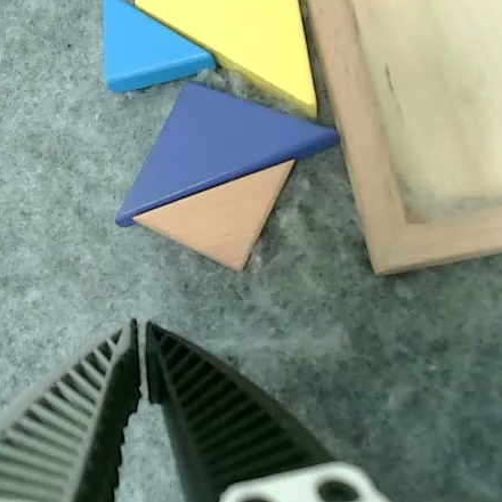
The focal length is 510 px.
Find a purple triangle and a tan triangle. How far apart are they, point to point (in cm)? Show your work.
Purple triangle: pixel (217, 144), depth: about 14.4 cm
Tan triangle: pixel (221, 218), depth: about 14.1 cm
Gap in the image plane: about 2.1 cm
Depth gap = 14.4 - 14.1 = 0.3 cm
Straight-line distance = sqrt(gap in the image plane^2 + depth gap^2) = sqrt(2.1^2 + 0.3^2) = 2.1 cm
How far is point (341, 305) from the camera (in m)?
0.137
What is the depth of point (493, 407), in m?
0.124
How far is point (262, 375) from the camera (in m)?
0.140
